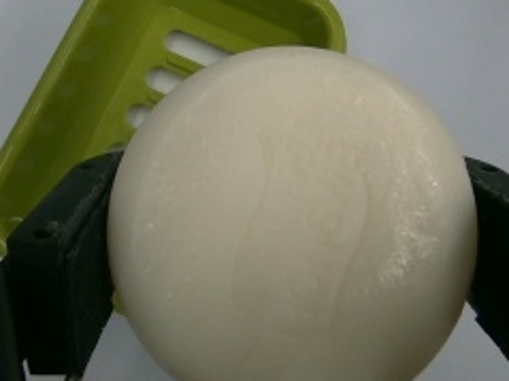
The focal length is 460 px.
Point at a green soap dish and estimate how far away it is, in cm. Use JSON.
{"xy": [182, 7], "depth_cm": 19.1}
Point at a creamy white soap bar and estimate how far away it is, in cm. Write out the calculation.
Location: (292, 209)
Opposite edges: (109, 227), (475, 227)
Size in pixels = 475 - 109 = 366 px
Actual size ~ 6.1 cm
Depth = focal length * actual size / size in pixels = 460 * 6.1 / 366 = 7.7 cm
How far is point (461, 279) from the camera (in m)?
0.075
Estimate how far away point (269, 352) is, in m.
0.071
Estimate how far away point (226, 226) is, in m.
0.072
